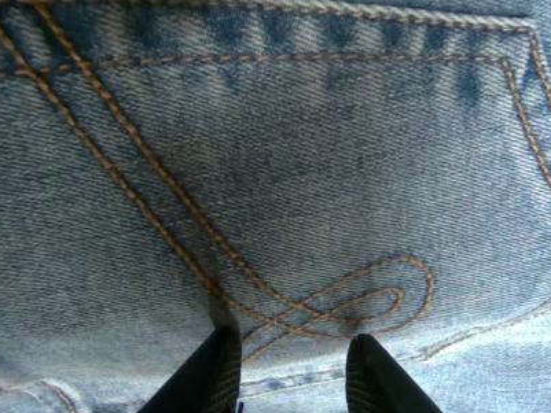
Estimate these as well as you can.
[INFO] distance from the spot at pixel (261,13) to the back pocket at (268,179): 2.8 cm
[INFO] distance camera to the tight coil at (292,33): no tight coil in this image
